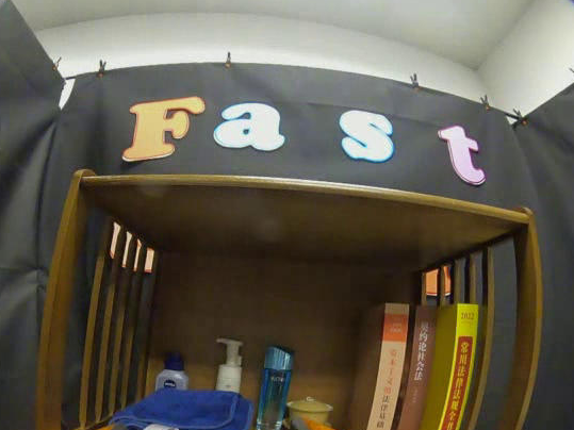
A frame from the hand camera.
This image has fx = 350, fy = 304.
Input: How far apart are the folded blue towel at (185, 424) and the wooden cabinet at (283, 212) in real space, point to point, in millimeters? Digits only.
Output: 348
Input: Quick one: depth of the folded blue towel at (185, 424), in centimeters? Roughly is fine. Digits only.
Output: 37
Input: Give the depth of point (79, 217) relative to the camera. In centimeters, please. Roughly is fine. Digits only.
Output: 36
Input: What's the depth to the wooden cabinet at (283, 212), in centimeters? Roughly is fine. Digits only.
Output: 45
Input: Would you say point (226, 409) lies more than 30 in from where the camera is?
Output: no
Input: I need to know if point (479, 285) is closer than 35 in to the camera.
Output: yes
